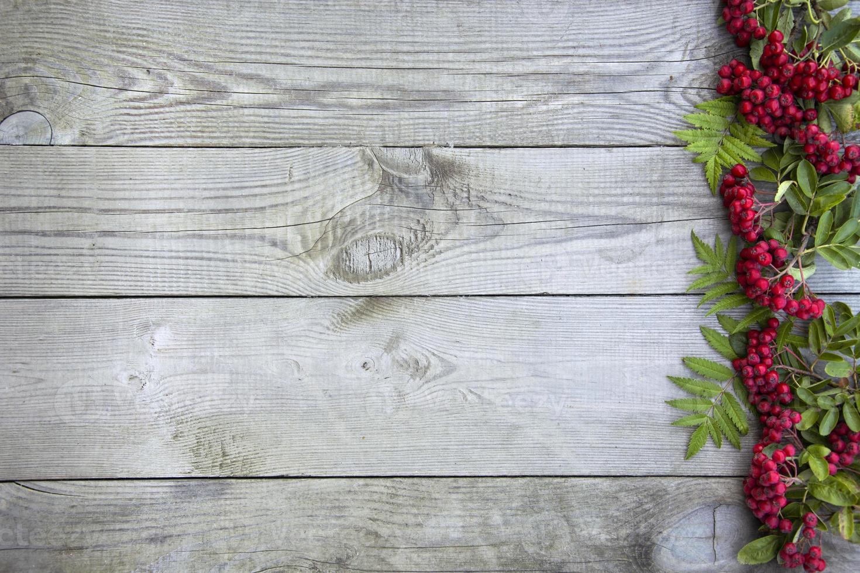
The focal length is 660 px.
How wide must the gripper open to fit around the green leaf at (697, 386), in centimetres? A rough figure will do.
1 cm
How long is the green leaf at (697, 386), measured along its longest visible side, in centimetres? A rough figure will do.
4 cm
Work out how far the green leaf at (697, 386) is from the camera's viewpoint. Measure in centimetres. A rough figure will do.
48 cm
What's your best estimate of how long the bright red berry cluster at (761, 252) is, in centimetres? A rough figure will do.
11 cm
